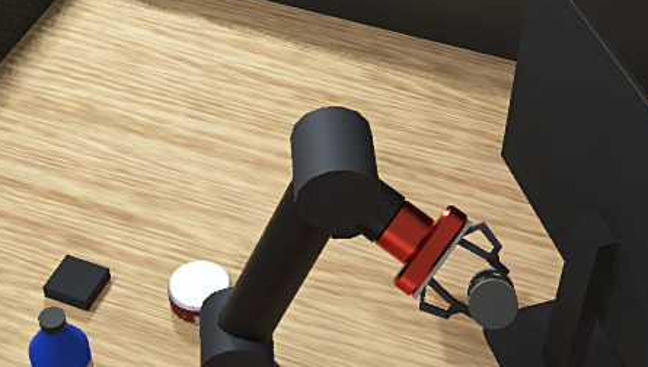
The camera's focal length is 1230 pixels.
**Question:** Determine whether the monitor located at 623,254 is located at a distance greater than 300 centimetres from the camera. Answer yes or no.
**Answer:** No

**Question:** Please report the distance between the lens and the can located at 194,287.
**Answer:** Around 161 centimetres

**Question:** The can located at 194,287 is how far from the bottle located at 492,299?
**Answer:** Around 44 centimetres

**Question:** the spot at 197,40 or the bottle located at 492,299 nearer to camera
**Answer:** The bottle located at 492,299

**Question:** Between the spot at 200,284 and the spot at 257,357, which is at greater depth?
**Answer:** The spot at 200,284

**Question:** How far apart, point to point, are the spot at 497,133 and the monitor located at 623,254?
**Answer:** Around 56 centimetres

**Question:** Give the range difference of the spot at 497,133 relative to the spot at 283,328.
**Answer:** Around 27 centimetres

**Question:** I need the actual distance from the spot at 283,328 to the spot at 200,284, not the on-screen one.
**Answer:** Around 12 centimetres

